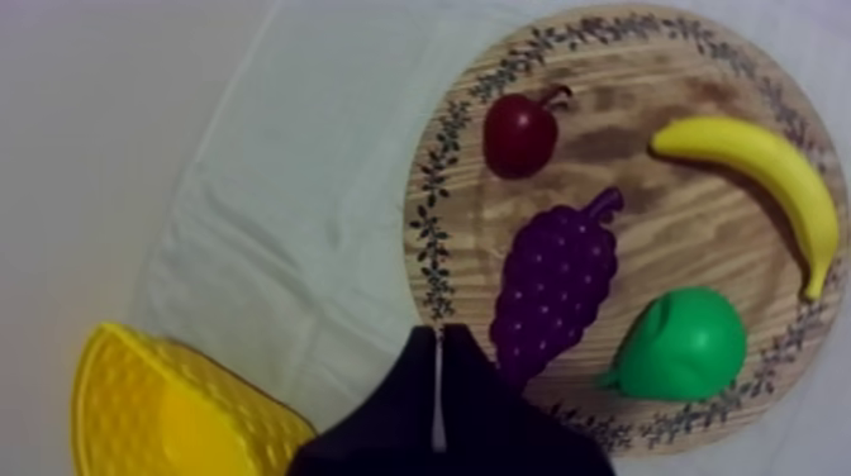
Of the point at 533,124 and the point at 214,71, the point at 214,71 is lower.
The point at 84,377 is 10.4 cm above the table.
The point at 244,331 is 0.0 cm above the table.
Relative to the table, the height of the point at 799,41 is 0.0 cm.
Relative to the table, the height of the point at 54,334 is 9.4 cm.
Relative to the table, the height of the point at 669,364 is 6.1 cm.
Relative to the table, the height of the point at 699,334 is 6.5 cm.
